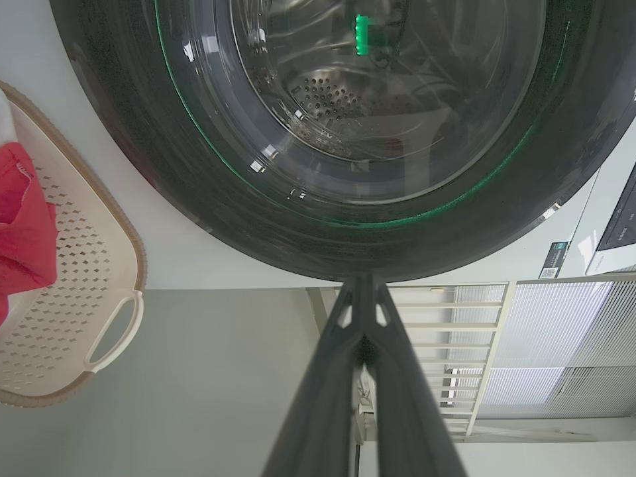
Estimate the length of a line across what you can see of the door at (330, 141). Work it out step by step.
Actual size ≈ 47.7 cm
Edge pixels: (115, 141), (619, 141)
Apparent size = 619 − 115 = 504 px
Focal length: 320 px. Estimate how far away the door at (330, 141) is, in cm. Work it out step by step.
Depth = focal length × actual size / apparent size = 320 × 47.7 / 504 = 30.3 cm
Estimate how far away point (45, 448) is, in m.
0.421
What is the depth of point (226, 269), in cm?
48.7
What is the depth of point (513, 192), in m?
0.337
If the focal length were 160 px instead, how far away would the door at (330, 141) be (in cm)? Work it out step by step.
Depth = focal length × actual size / apparent size = 160 × 47.7 / 504 = 15.1 cm
